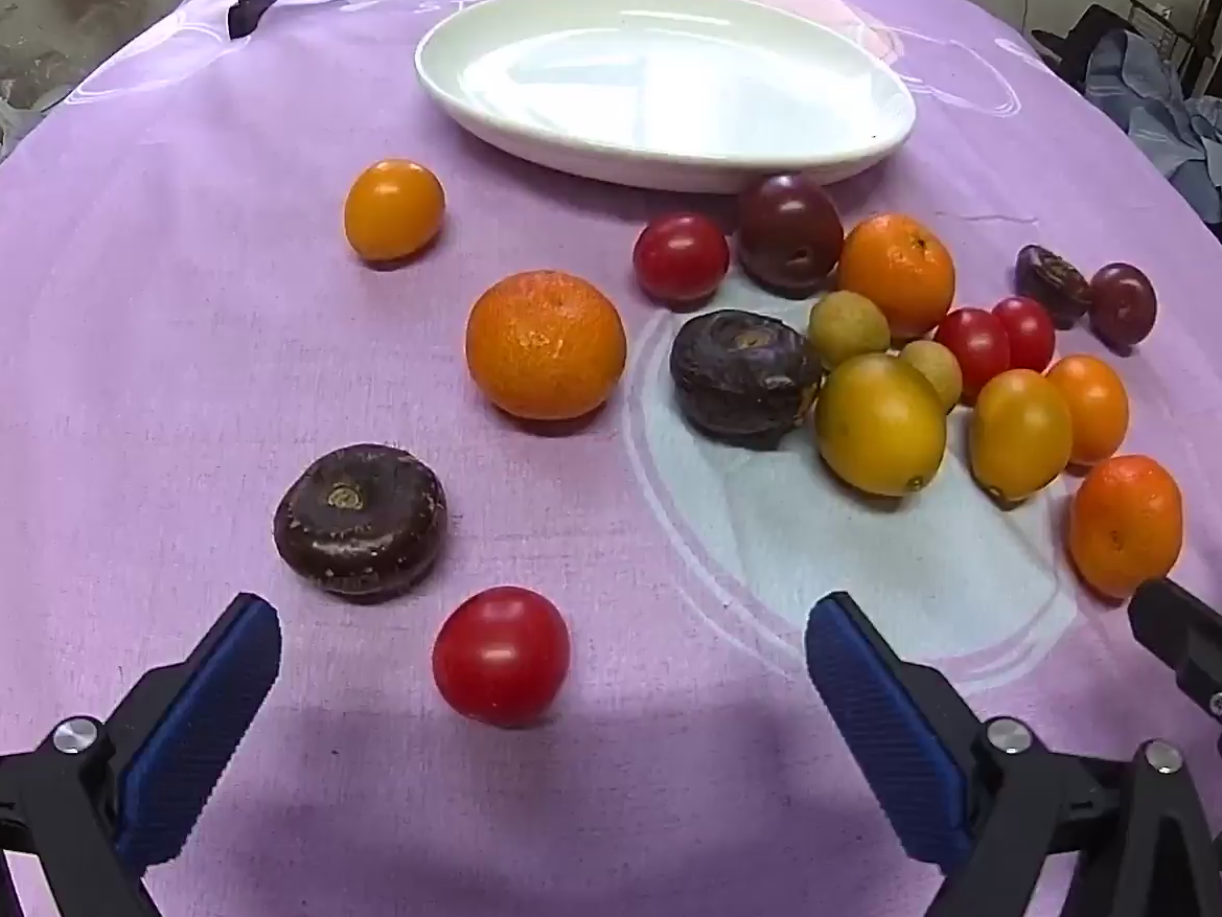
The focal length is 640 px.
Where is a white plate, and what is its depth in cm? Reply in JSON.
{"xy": [635, 85], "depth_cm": 30.9}
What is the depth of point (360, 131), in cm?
28.4
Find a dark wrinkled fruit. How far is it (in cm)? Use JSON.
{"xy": [745, 377], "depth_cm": 16.2}
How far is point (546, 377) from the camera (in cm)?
16.4
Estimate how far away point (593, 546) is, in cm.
16.1
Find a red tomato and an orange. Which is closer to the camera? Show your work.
Red tomato: pixel (501, 650), depth ≈ 12.2 cm
Orange: pixel (542, 340), depth ≈ 16.3 cm
Compare the depths: 12.2 < 16.3
Closer to the camera: red tomato
